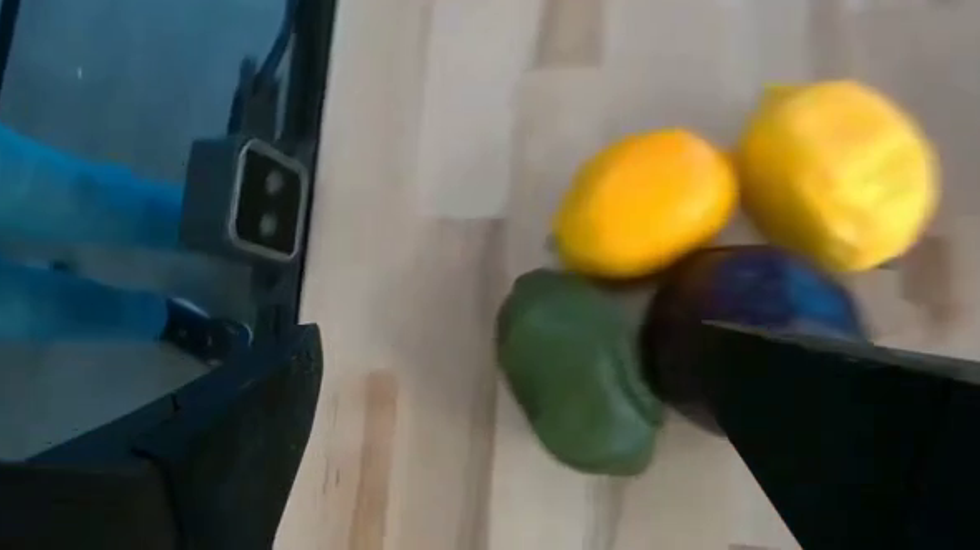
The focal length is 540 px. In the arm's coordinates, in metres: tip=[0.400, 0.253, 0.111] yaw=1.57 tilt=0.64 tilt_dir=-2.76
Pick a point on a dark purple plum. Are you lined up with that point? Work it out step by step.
Dark purple plum: pixel (740, 285)
Spot straight below the gripper: (551, 357)
Offset right in the image ≈ 0.058 m
Offset up in the image ≈ 0.021 m
Image right, in the arm's axes = (cos(yaw), sin(yaw)) = (cos(1.57), sin(1.57)) = (0.001, 1.000)
Image up, in the arm's axes = (-sin(yaw), cos(yaw)) = (-1.000, 0.001)
Move = offset right × image right + offset up × image up = 0.058 × (0.001, 1.000) + 0.021 × (-1.000, 0.001) = (-0.021, 0.058) m
New position = tip + move = (0.400, 0.253) + (-0.021, 0.058) = (0.379, 0.311) m
Length of the move = √((-0.021)² + 0.058²) = 0.062 m
Lined up (within 0.02 m)? 0.062 ≥ 0.02, so no
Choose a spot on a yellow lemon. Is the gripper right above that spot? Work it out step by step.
Yellow lemon: pixel (834, 171)
Spot straight below the gripper: (551, 357)
Offset right in the image ≈ 0.090 m
Offset up in the image ≈ 0.057 m
Image right, in the arm's axes = (cos(yaw), sin(yaw)) = (cos(1.57), sin(1.57)) = (0.001, 1.000)
Image up, in the arm's axes = (-sin(yaw), cos(yaw)) = (-1.000, 0.001)
Move = offset right × image right + offset up × image up = 0.090 × (0.001, 1.000) + 0.057 × (-1.000, 0.001) = (-0.057, 0.090) m
New position = tip + move = (0.400, 0.253) + (-0.057, 0.090) = (0.343, 0.343) m
Length of the move = √((-0.057)² + 0.090²) = 0.107 m
Lined up (within 0.02 m)? 0.107 ≥ 0.02, so no
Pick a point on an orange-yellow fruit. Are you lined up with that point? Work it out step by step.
Orange-yellow fruit: pixel (644, 202)
Spot straight below the gripper: (551, 357)
Offset right in the image ≈ 0.032 m
Offset up in the image ≈ 0.050 m
Image right, in the arm's axes = (cos(yaw), sin(yaw)) = (cos(1.57), sin(1.57)) = (0.001, 1.000)
Image up, in the arm's axes = (-sin(yaw), cos(yaw)) = (-1.000, 0.001)
Move = offset right × image right + offset up × image up = 0.032 × (0.001, 1.000) + 0.050 × (-1.000, 0.001) = (-0.050, 0.032) m
New position = tip + move = (0.400, 0.253) + (-0.050, 0.032) = (0.350, 0.285) m
Length of the move = √((-0.050)² + 0.032²) = 0.059 m
Lined up (within 0.02 m)? 0.059 ≥ 0.02, so no
